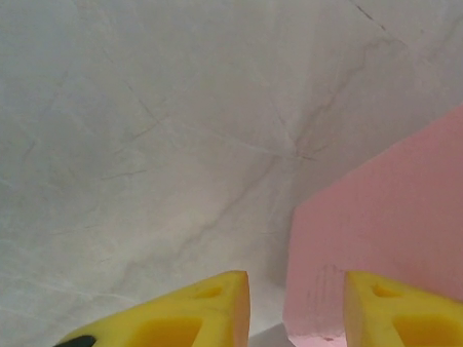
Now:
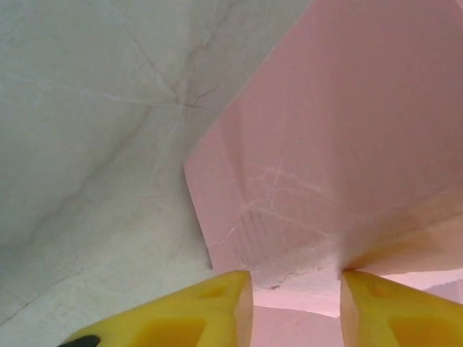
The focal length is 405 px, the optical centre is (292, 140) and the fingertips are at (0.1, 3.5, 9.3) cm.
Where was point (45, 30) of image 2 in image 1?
[210, 90]
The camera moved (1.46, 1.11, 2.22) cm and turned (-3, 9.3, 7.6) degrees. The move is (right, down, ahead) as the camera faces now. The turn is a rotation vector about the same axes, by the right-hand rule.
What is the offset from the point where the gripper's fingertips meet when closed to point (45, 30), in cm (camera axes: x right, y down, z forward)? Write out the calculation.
Same point in image 1: (210, 90)
Lens distortion: small
Corrected for the turn = (210, 90) rotated by (3, -9.3, -7.6) degrees = (130, 82)
Disparity in x = 130 - 45 = 85 px
Pixels from centre = 130 - 292 = -162 px
Depth = (focal length * move right - pixels from centre * move ahead) / disparity = (405 * 1.46 - (-162) * 2.22) / 85 = (591.3 - (-359.64)) / 85 = 950.94 / 85 = 11.2 cm
Right of the camera = (x - centre x) * depth / focal length = (45 - 292) * 11.2 / 405 = -6.8 cm
Down from the camera = (y - centre y) * depth / focal length = (30 - 140) * 11.2 / 405 = -3.0 cm
Offset = (right, down, depth) - fingertips = (-6.8, -3.0, 11.2) - (0.1, 3.5, 9.3) = (-6.9, -6.5, 1.9) cm
Between the fingers? no
